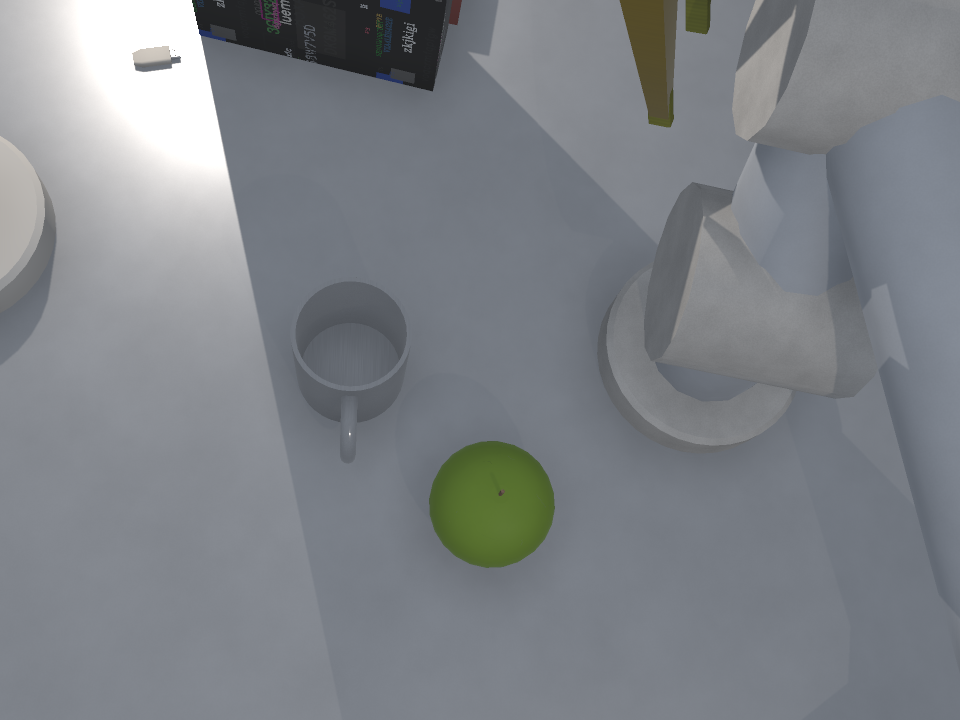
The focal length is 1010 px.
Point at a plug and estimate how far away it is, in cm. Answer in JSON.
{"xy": [155, 56], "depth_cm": 75.0}
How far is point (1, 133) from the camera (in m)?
0.723
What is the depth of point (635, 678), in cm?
66.8
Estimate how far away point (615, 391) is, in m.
0.703
